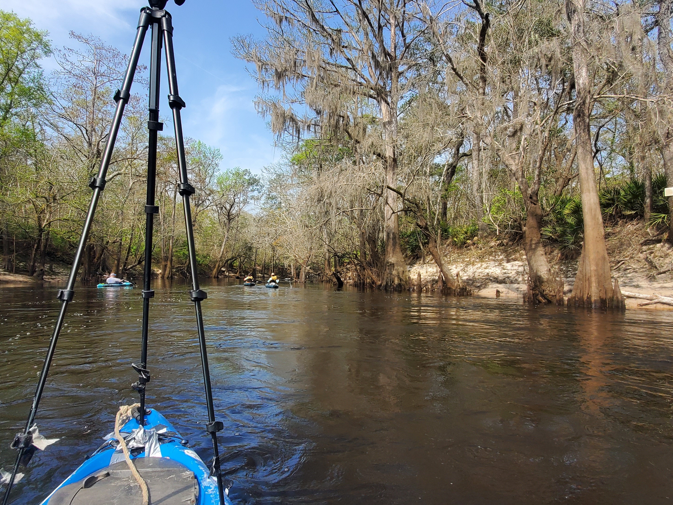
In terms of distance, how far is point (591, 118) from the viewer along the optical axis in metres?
14.5

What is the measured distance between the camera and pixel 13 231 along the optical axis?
809 inches

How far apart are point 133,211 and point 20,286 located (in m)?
6.58

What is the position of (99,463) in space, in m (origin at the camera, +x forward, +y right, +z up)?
(1.62, -0.96, -0.86)

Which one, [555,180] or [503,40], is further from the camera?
[555,180]

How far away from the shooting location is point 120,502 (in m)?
1.38

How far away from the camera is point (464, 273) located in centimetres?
1845

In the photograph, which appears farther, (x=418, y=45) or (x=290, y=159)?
(x=290, y=159)

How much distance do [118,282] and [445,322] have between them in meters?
16.3

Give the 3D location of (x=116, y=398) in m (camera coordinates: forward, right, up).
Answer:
(3.30, -1.82, -1.20)

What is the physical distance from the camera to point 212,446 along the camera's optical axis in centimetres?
254

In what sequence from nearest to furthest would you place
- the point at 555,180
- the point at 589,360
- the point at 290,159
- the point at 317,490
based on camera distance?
the point at 317,490 < the point at 589,360 < the point at 555,180 < the point at 290,159

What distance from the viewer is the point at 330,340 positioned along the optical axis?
6.37 meters

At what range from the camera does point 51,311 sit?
348 inches

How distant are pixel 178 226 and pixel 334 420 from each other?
34.2 metres

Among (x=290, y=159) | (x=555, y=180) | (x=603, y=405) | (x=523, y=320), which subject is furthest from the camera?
(x=290, y=159)

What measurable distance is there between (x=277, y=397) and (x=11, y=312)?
26.5ft

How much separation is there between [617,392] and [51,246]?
3189cm

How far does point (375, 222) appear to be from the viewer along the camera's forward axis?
1736cm

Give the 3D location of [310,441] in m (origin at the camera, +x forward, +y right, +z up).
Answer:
(2.65, -0.18, -1.24)

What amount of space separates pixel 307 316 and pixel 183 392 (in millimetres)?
6153

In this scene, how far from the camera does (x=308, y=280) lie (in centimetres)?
4122

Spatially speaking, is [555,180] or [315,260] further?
[315,260]
